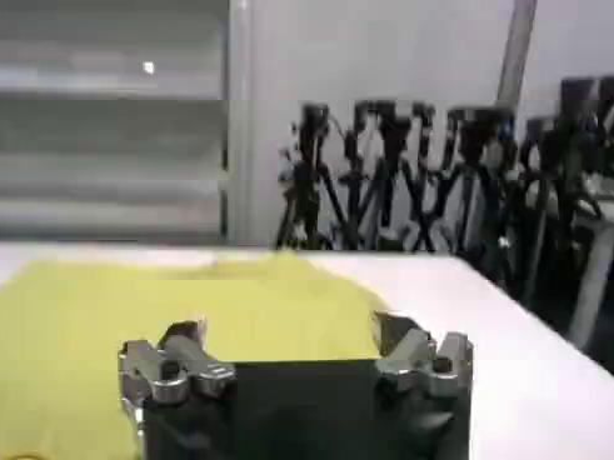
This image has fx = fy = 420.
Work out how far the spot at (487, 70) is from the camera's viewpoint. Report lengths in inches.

69.7 in

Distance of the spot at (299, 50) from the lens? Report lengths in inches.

64.1 in

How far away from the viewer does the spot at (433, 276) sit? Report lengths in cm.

54.6 cm

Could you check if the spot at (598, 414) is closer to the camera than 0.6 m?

yep

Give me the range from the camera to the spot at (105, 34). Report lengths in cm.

126.4 cm

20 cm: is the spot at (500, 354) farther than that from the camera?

yep

